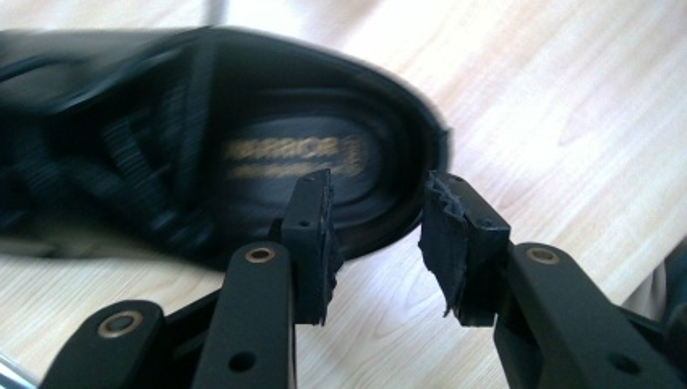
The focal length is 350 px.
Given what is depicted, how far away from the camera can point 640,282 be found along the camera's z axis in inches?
10.32

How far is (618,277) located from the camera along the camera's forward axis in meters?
0.26

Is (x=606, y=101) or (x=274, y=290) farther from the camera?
(x=606, y=101)

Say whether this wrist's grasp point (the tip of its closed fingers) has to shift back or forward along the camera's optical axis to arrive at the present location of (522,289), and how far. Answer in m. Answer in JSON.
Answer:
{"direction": "back", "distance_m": 0.044}

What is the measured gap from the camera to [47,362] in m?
0.20

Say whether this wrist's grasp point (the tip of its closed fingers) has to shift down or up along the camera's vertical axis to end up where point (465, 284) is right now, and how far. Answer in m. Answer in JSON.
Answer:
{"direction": "down", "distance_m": 0.019}

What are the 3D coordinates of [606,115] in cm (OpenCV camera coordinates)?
(18.1, -5.4, 24.0)

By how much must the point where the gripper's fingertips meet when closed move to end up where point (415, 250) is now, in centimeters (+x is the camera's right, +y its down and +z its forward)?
(3.6, 3.4, 11.4)

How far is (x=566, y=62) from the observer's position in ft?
0.76

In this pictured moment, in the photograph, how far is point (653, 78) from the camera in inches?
9.58

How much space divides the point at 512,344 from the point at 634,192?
253 mm

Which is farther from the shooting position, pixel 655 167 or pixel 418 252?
pixel 655 167

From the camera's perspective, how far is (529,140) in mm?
232

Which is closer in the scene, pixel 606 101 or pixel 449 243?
pixel 449 243

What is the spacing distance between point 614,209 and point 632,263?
0.04 metres

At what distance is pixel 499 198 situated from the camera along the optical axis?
233 millimetres

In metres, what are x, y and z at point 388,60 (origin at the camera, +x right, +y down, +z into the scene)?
(0.026, -0.080, 0.209)

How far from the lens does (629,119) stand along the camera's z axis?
24.3cm

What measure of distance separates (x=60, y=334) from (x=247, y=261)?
0.20 meters

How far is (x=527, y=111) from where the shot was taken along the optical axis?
0.752 feet

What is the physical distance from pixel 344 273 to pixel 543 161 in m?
0.15

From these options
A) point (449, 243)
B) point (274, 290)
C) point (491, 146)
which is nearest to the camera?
point (274, 290)

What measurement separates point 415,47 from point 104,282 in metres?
0.23

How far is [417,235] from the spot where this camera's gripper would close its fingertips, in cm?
12.1

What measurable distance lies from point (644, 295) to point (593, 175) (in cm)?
10.5

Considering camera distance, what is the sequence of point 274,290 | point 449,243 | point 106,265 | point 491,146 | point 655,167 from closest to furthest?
point 274,290
point 449,243
point 106,265
point 491,146
point 655,167

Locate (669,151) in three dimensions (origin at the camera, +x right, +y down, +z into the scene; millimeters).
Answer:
(236, -31, 252)
